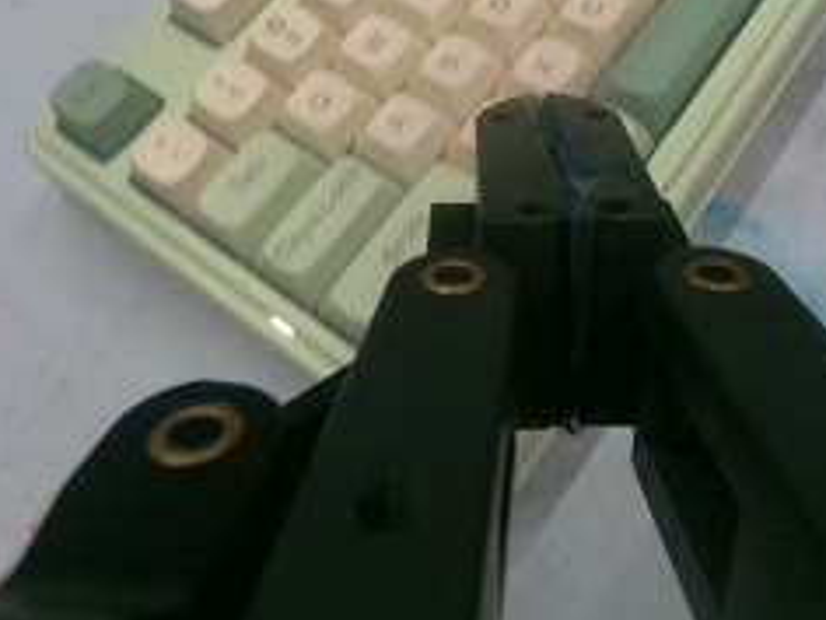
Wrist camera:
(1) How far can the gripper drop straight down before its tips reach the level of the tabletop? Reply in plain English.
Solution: To bring its tips level with the tabletop, the hand must descend 68 millimetres.
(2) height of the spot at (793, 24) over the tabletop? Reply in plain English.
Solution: Relative to the tabletop, the height of the spot at (793, 24) is 19 millimetres.
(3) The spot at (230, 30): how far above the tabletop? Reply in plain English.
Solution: Measured up from the tabletop, the spot at (230, 30) is at 30 millimetres.
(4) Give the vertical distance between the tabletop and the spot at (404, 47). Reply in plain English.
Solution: The spot at (404, 47) is 30 millimetres above the tabletop.
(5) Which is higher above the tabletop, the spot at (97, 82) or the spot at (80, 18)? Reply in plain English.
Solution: The one that's higher is the spot at (97, 82).
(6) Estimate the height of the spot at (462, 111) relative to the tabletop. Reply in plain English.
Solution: Measured up from the tabletop, the spot at (462, 111) is at 27 millimetres.
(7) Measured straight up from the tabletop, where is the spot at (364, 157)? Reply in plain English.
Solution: Relative to the tabletop, the height of the spot at (364, 157) is 26 millimetres.
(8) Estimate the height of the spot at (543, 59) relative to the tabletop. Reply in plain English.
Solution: Relative to the tabletop, the height of the spot at (543, 59) is 30 millimetres.
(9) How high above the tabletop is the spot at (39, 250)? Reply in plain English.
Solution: The spot at (39, 250) is 0 millimetres above the tabletop.
